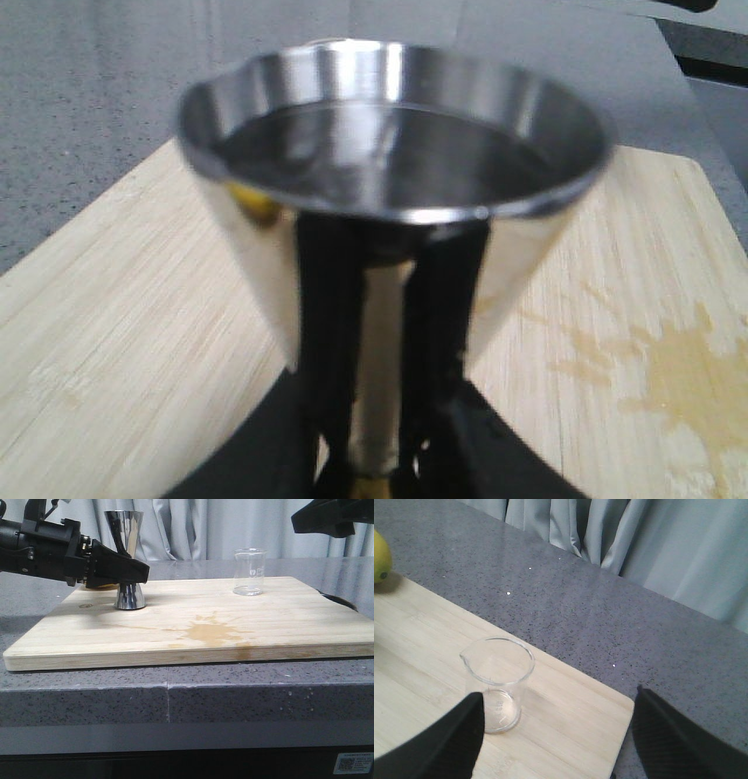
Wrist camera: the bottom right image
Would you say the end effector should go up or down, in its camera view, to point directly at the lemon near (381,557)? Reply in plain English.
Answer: Shift up.
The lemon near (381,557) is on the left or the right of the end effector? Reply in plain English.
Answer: Pretty sure it's left.
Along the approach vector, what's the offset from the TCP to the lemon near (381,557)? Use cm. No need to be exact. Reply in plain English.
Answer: About 22 centimetres, forward only.
